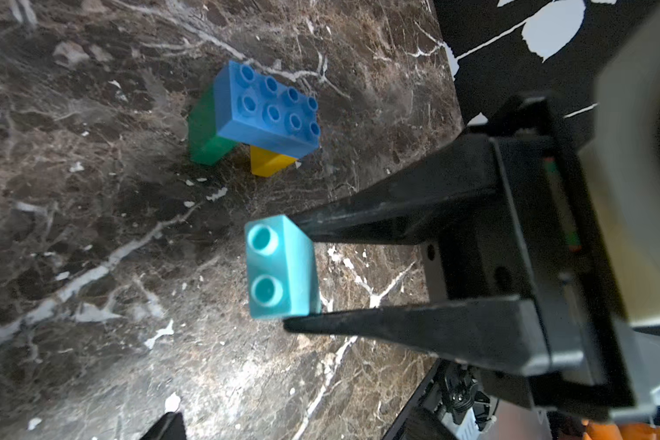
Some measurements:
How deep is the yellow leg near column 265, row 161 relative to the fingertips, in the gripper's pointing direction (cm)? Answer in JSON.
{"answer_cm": 15.5}
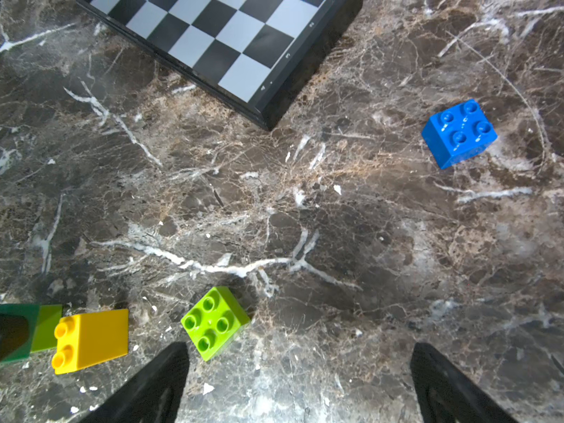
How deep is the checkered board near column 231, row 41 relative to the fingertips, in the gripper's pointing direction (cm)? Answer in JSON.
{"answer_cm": 17.9}
